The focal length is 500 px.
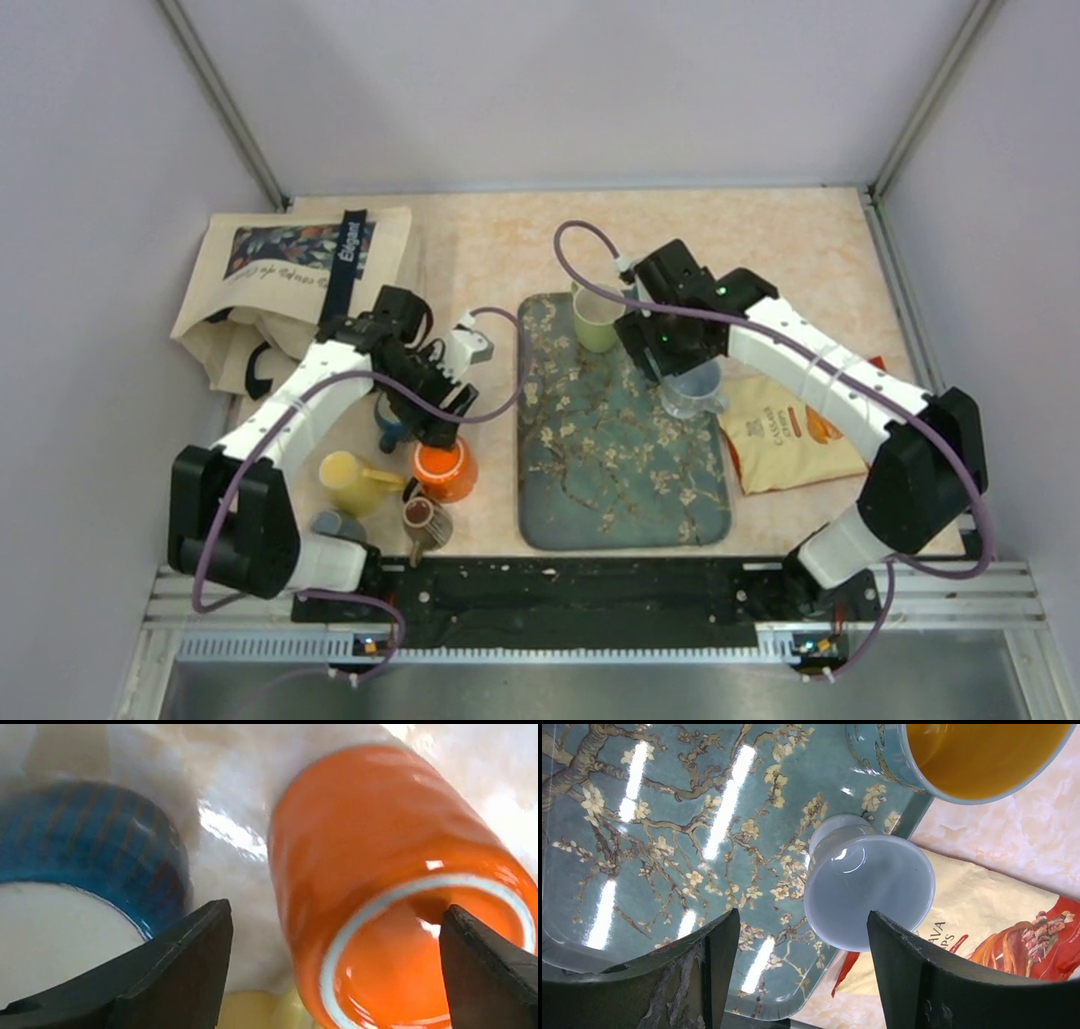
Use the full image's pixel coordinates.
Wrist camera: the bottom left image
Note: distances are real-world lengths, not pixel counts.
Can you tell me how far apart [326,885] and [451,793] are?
0.064m

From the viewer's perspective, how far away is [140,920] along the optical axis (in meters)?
0.161

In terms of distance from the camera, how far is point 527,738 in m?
0.201

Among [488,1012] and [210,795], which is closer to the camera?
[488,1012]

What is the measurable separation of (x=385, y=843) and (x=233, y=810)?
0.089 meters

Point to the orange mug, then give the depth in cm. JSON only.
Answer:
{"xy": [375, 843], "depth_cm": 13.9}

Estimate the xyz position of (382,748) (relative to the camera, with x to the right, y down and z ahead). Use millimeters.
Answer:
(46, -52, 196)

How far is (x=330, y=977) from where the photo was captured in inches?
5.56

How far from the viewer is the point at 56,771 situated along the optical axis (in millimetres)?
197

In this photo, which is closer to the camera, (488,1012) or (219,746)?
(488,1012)

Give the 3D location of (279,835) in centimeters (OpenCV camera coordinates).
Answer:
(0.4, -1.5, 18.4)

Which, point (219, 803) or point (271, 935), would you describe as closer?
point (219, 803)

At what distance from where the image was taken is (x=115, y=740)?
192 millimetres

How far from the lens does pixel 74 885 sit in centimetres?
15.2

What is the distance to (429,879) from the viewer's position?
0.129 metres

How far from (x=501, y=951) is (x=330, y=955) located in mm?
50

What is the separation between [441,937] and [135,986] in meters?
0.085

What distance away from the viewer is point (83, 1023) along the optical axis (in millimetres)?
69
